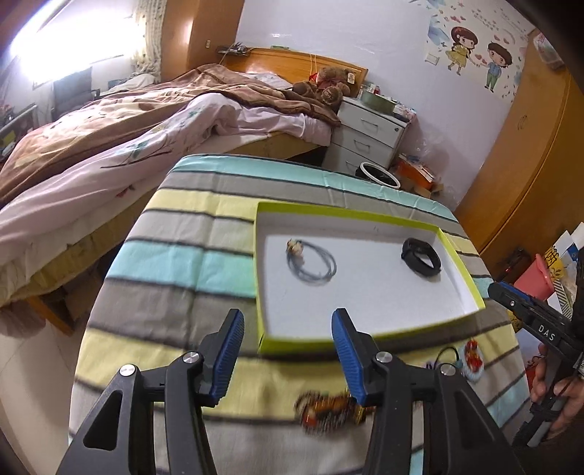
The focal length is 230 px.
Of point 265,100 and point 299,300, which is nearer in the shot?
point 299,300

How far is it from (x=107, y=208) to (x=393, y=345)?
629mm

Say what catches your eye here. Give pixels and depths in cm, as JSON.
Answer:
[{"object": "tray", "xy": [350, 216], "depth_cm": 26.4}]

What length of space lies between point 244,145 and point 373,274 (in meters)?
0.708

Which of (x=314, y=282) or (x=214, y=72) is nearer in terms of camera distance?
(x=314, y=282)

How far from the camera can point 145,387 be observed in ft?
0.193

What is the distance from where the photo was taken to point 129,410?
42mm

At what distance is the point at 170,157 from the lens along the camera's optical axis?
1.621ft

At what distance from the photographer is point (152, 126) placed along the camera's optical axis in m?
0.565

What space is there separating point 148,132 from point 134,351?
60.0 cm

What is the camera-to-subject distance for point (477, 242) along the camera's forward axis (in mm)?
799

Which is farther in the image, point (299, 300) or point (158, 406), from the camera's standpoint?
point (299, 300)

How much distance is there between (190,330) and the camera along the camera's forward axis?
0.155 meters

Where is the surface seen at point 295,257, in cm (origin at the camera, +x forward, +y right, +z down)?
(23.1, 0.6, 0.1)

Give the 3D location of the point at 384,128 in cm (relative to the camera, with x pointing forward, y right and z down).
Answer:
(100.5, 51.7, -69.8)

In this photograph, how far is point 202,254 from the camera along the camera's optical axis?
20.8cm

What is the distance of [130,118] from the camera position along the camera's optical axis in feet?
1.673

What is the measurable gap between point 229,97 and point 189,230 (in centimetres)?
77.8
